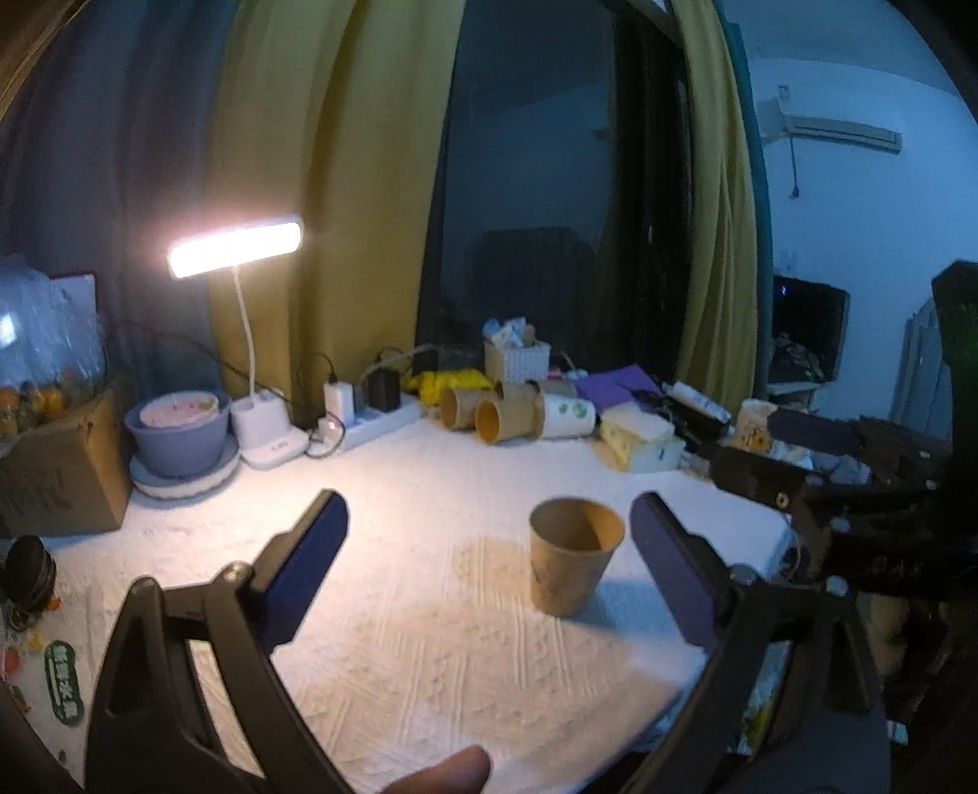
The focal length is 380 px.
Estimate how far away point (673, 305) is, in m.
1.099
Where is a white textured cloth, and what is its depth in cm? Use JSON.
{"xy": [422, 651], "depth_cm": 22.6}
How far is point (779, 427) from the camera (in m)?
0.164
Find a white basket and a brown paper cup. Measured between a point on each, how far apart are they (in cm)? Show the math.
White basket: at (521, 362), depth ≈ 66.5 cm
Brown paper cup: at (575, 535), depth ≈ 29.6 cm
Gap across the image ≈ 18.0 cm
Depth gap = 66.5 − 29.6 = 36.9 cm
Distance = √(gap across the image² + depth gap²) = √(18.0² + 36.9²) = 41.1 cm
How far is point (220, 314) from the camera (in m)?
0.409
